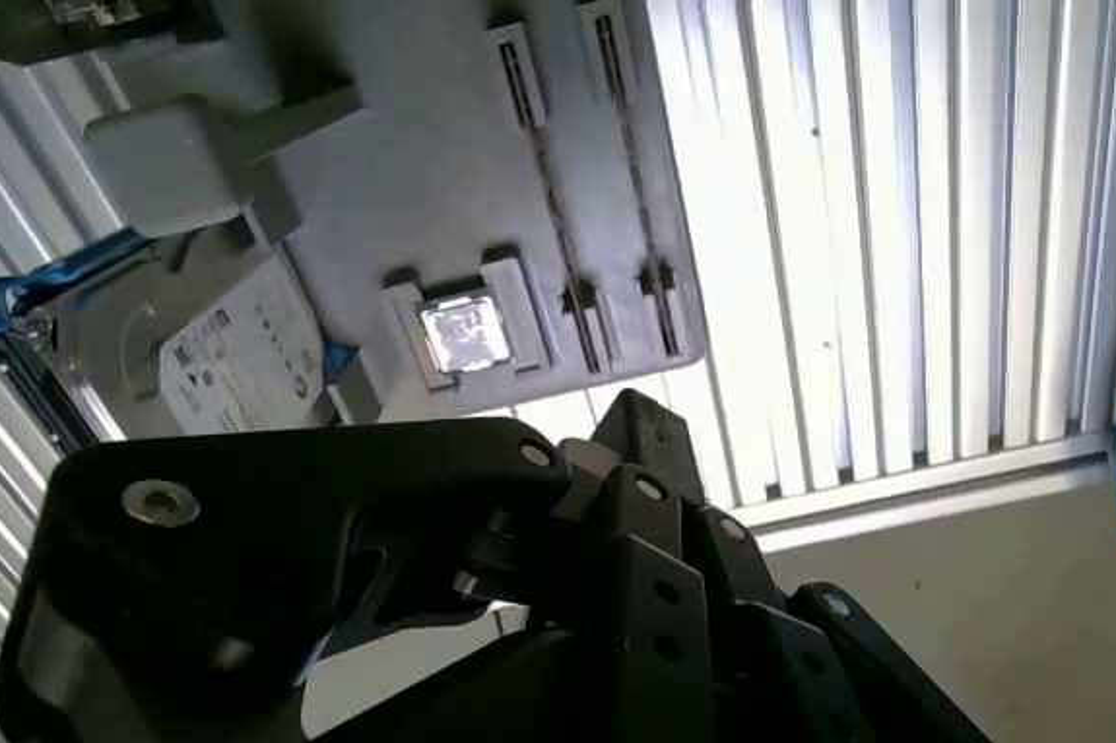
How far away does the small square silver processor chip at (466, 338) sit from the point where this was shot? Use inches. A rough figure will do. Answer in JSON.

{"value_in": 14}

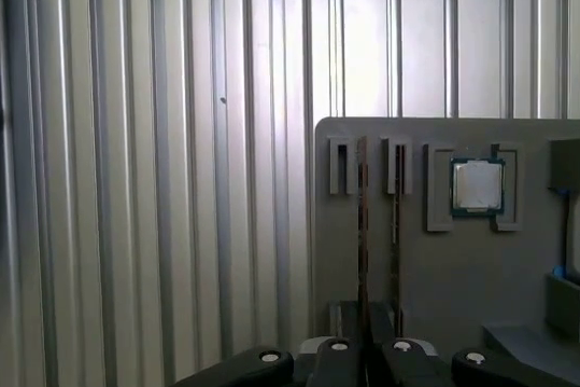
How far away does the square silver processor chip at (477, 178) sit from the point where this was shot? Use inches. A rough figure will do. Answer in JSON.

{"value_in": 11}

